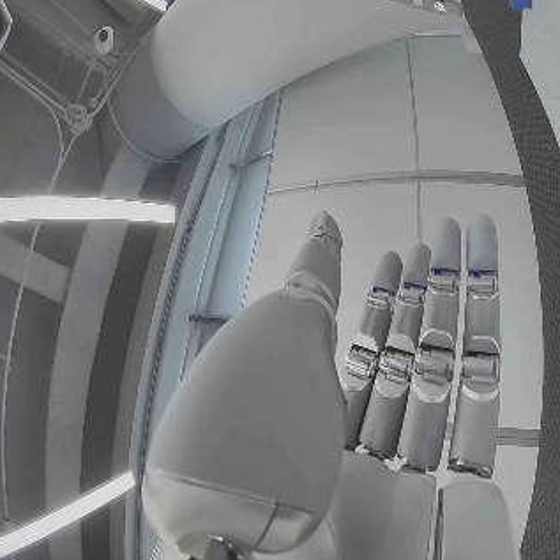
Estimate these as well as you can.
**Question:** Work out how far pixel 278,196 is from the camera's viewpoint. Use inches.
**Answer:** 46.9 inches

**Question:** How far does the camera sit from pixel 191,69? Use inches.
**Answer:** 43.8 inches

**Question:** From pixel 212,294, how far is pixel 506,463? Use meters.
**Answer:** 1.769 meters

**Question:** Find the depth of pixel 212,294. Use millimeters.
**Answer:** 1693 millimeters

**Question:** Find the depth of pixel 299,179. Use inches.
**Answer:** 44.9 inches

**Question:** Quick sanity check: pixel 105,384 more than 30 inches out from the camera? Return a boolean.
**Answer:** true

